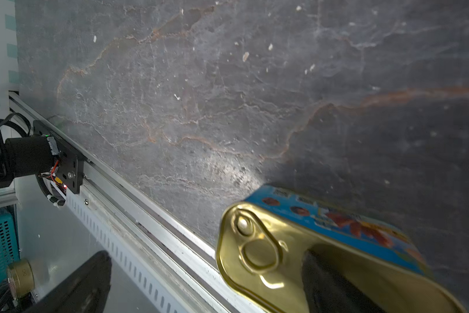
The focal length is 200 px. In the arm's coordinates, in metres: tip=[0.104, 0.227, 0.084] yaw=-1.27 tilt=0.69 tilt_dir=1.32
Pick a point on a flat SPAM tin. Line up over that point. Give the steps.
Flat SPAM tin: pixel (264, 258)
Where the gripper would land: (231, 236)
Error right in the image ≈ 0.020 m
Error up in the image ≈ -0.005 m
Image right, in the arm's axes = (cos(yaw), sin(yaw)) = (cos(-1.27), sin(-1.27)) = (0.296, -0.955)
Image up, in the arm's axes = (-sin(yaw), cos(yaw)) = (0.955, 0.296)
Move = error right · image right + error up · image up = 0.020 · (0.296, -0.955) + (-0.005) · (0.955, 0.296) = (0.001, -0.021) m
Goal = tip + move = (0.104, 0.227) + (0.001, -0.021) = (0.105, 0.206) m
Length of the move = √(0.001² + (-0.021)²) = 0.021 m
Lined up before the move (within 0.02 m)? 0.021 ≥ 0.02, so no
